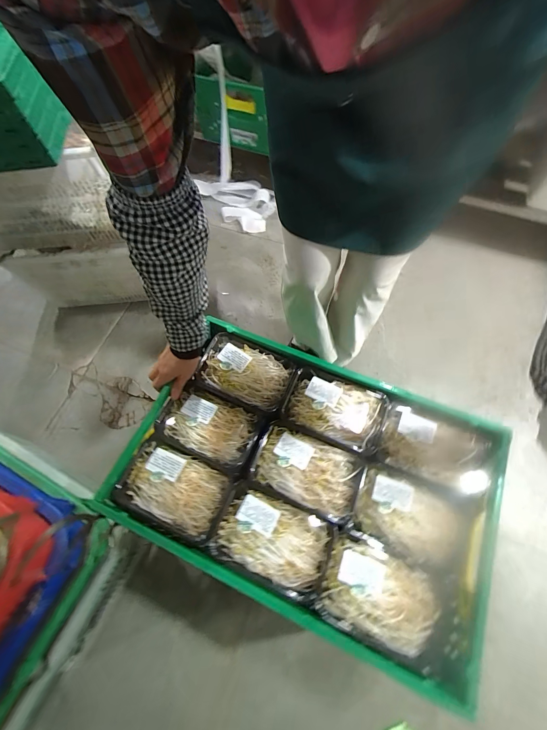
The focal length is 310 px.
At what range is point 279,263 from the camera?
1297 millimetres

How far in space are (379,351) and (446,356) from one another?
220mm

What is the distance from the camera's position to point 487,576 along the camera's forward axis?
0.455 meters

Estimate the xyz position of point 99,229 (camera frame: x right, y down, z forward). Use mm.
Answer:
(-514, -400, 911)

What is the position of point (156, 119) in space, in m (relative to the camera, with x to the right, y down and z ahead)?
(-0.102, -0.214, 0.270)

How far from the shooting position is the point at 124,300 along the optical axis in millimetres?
1213

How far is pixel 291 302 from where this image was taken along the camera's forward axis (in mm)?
697

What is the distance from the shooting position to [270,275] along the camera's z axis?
4.167 feet

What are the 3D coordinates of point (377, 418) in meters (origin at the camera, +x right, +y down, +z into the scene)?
(0.191, 0.098, 0.569)

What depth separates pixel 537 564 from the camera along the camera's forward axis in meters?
0.825

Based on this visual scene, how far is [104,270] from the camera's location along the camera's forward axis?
3.317 ft

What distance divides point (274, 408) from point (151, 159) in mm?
425

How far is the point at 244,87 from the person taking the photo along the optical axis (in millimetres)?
1118

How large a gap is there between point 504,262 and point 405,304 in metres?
0.442

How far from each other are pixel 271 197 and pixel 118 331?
2.930 ft

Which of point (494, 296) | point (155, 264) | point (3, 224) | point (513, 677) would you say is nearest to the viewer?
point (155, 264)

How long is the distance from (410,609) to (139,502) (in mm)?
453

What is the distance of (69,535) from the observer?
470mm

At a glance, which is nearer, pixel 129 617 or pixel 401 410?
pixel 401 410

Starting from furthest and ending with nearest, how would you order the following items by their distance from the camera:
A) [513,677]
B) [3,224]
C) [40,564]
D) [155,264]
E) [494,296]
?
[494,296]
[3,224]
[513,677]
[40,564]
[155,264]

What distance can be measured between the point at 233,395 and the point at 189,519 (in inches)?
8.83

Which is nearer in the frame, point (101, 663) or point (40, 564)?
point (40, 564)
